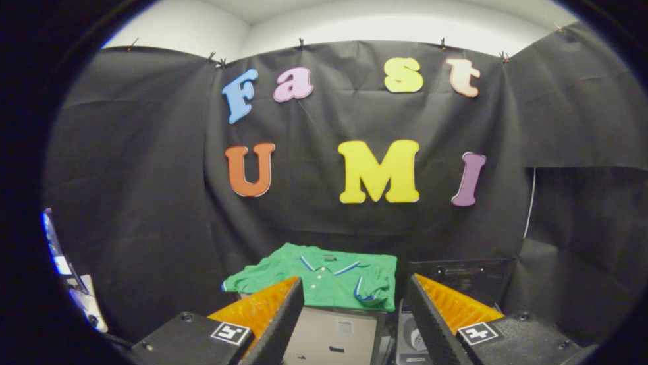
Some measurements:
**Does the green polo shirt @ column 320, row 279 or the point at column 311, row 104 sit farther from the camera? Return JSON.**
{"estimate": "point at column 311, row 104"}

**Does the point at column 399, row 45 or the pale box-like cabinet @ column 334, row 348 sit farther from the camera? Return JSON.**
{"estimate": "point at column 399, row 45"}

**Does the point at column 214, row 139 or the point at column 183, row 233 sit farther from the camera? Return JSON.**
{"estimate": "point at column 214, row 139"}

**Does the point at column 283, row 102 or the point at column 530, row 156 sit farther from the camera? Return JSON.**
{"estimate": "point at column 283, row 102"}

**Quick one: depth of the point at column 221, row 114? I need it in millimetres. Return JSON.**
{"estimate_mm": 1149}

